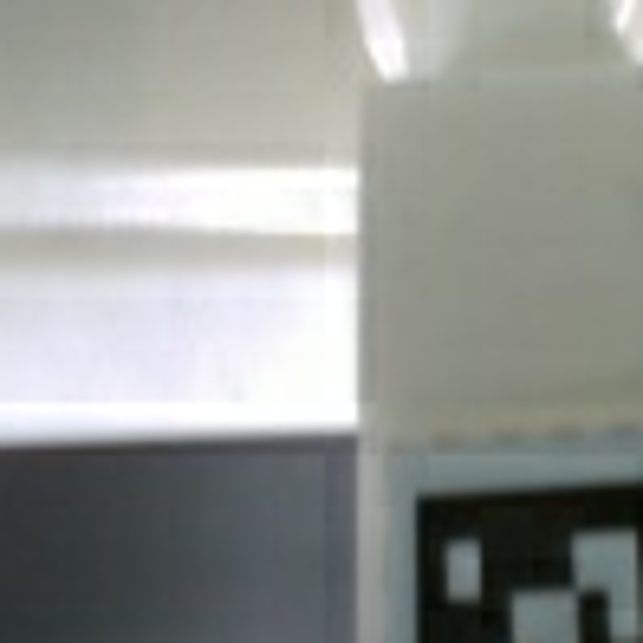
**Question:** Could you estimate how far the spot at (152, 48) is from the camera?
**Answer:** 5.5 in

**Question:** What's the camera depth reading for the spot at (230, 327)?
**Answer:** 5.6 in

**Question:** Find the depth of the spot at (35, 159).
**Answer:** 5.2 in

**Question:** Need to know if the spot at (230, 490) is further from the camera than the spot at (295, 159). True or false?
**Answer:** true

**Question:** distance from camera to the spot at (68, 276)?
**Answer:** 5.4 in

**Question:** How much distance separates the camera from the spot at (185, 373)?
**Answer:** 5.7 in

